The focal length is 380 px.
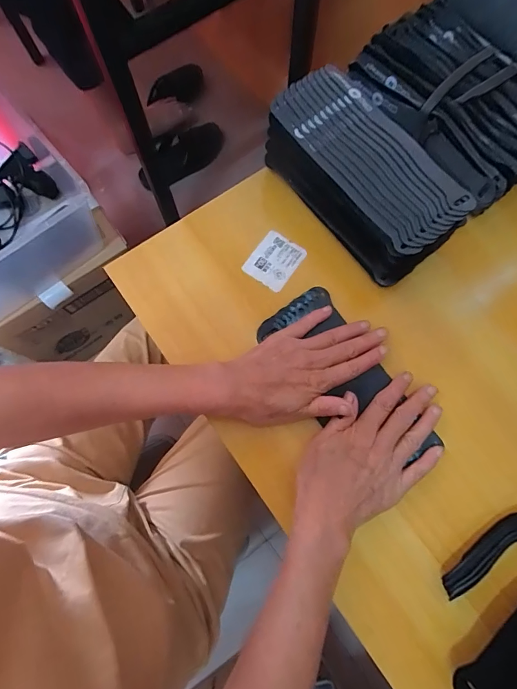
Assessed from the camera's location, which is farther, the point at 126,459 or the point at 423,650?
the point at 126,459

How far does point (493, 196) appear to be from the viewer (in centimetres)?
37.3

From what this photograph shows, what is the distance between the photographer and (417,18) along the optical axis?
0.399 meters

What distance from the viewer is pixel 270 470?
0.359 metres

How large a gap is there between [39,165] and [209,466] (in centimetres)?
60.9

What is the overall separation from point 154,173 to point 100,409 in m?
0.918

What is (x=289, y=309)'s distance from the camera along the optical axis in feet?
1.291

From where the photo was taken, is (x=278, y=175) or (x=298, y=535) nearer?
(x=298, y=535)

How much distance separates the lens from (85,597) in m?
0.300

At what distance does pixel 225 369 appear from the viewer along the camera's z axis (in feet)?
1.138

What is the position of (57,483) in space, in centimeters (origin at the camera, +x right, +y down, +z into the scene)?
(-23.8, 16.5, 45.5)

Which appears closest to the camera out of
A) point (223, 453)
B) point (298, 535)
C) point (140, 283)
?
point (298, 535)

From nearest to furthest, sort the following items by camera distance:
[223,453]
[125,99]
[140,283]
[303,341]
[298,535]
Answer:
1. [298,535]
2. [303,341]
3. [140,283]
4. [223,453]
5. [125,99]

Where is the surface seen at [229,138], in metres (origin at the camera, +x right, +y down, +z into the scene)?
(-0.087, -0.611, 1.141)

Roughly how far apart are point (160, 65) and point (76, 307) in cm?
77.9

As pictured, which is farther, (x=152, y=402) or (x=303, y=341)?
(x=303, y=341)

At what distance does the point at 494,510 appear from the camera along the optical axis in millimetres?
356

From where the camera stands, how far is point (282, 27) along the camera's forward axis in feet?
3.633

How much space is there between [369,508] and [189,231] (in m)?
0.332

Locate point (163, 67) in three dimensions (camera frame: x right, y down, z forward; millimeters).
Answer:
(-262, -767, 1062)

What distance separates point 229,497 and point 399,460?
0.721 ft

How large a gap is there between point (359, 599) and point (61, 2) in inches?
40.27

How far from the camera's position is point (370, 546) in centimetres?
34.4
